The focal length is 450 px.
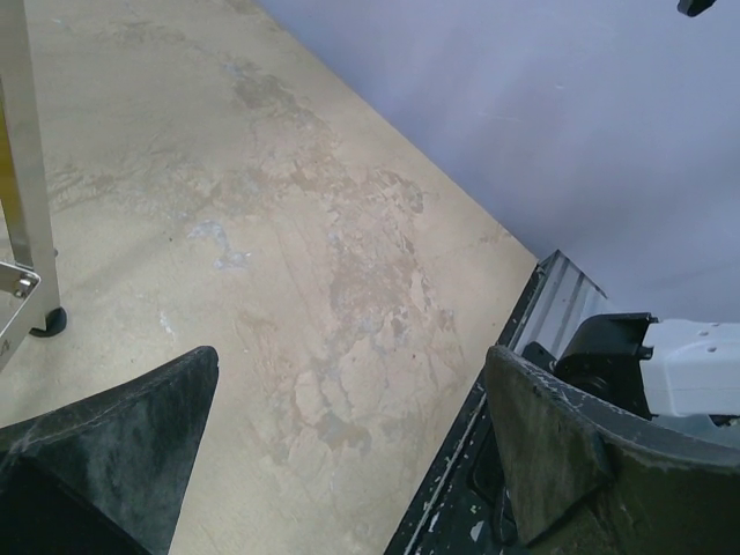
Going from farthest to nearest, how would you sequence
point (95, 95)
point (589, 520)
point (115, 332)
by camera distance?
point (95, 95), point (115, 332), point (589, 520)

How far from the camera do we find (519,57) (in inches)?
21.66

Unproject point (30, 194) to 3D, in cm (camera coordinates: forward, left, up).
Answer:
(20.8, 16.2, 4.1)

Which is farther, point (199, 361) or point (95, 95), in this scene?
point (95, 95)

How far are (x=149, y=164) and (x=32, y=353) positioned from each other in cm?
19.7

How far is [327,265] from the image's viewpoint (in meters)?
0.444

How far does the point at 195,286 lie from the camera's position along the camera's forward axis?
0.366m

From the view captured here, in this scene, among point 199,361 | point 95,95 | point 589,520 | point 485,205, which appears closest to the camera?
point 589,520

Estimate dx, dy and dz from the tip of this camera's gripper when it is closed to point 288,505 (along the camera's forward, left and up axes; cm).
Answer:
(16.2, 5.2, -13.1)

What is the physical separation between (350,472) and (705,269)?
20.31 inches

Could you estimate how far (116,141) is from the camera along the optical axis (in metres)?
0.405

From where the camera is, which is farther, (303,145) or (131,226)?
(303,145)

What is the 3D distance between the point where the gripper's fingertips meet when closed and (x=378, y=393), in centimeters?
25.7

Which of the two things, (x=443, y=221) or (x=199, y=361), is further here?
(x=443, y=221)

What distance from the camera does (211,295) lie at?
1.207 feet

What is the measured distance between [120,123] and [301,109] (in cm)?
21.5

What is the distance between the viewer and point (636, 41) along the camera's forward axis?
484 mm

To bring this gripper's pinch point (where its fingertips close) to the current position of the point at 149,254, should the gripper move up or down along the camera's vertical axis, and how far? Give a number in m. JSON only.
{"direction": "up", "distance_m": 0.046}

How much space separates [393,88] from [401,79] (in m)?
0.018

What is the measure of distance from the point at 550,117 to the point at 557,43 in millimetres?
84

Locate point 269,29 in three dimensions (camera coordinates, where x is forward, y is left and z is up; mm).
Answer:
(630, 150, 356)

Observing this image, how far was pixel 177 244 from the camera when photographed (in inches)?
14.91

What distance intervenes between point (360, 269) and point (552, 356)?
247mm

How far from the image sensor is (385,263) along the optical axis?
1.592 ft

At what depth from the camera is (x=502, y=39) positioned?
0.549m

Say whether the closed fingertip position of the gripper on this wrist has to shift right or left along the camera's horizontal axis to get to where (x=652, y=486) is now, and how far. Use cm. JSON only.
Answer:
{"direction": "right", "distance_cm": 4.6}

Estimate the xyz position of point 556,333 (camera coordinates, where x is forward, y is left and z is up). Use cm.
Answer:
(55.4, -22.4, -6.4)
